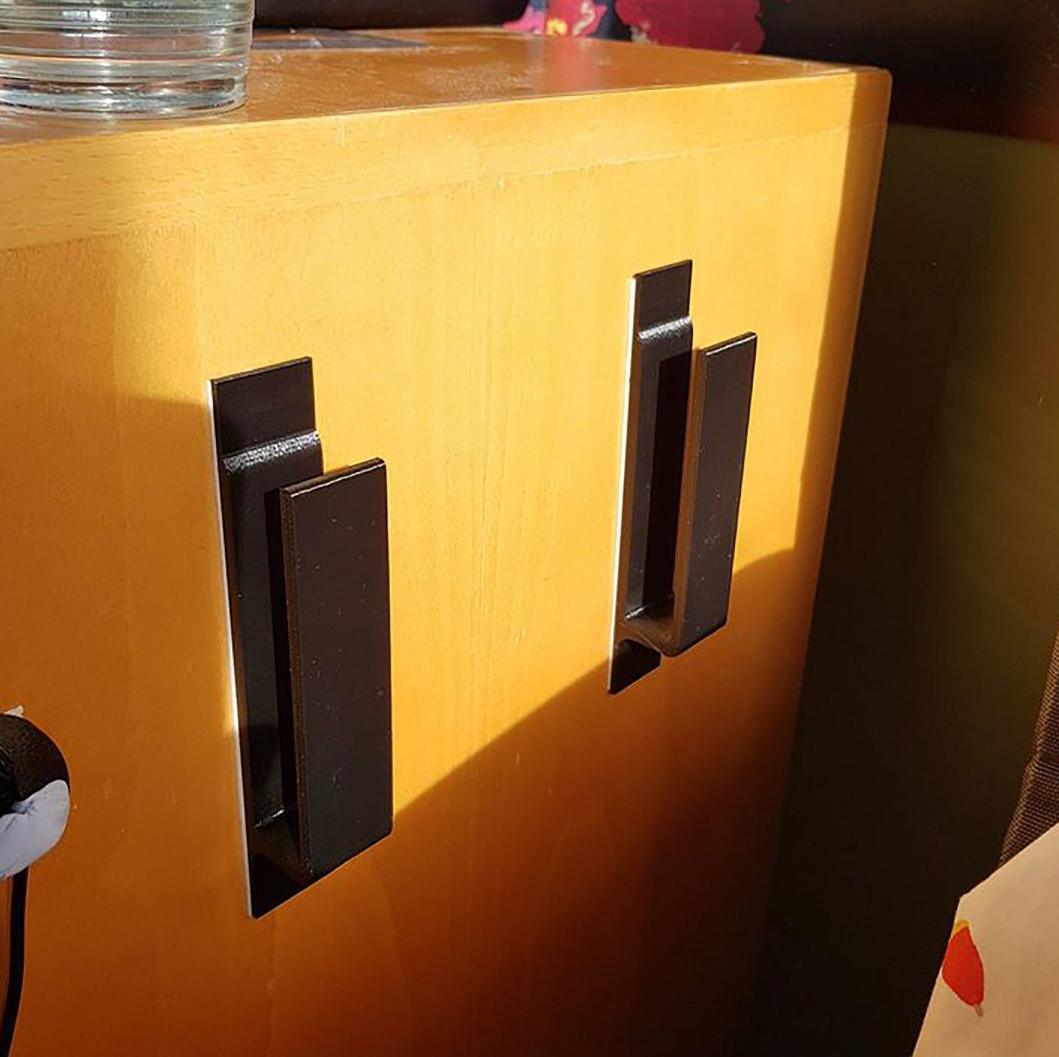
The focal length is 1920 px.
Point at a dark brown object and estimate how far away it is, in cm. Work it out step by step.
Location: (302, 635)
Opposite edges: (285, 363), (319, 876)
Size in pixels = sqrt((319 - 285)^2 + (876 - 363)^2) = 514 px
Real size: about 12.3 cm
Distance = focal length * real size / size in pixels = 1920 * 12.3 / 514 = 45.9 cm
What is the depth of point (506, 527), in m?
0.527
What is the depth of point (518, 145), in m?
0.477
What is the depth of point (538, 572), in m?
0.546
